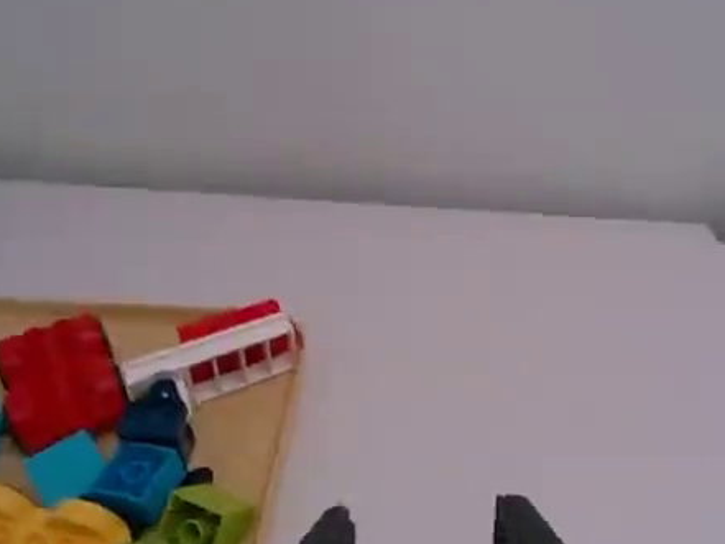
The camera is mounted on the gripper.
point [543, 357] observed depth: 423 mm
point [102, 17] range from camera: 546 mm
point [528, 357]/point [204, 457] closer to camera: point [204, 457]
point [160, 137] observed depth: 604 mm
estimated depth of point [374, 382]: 412 mm
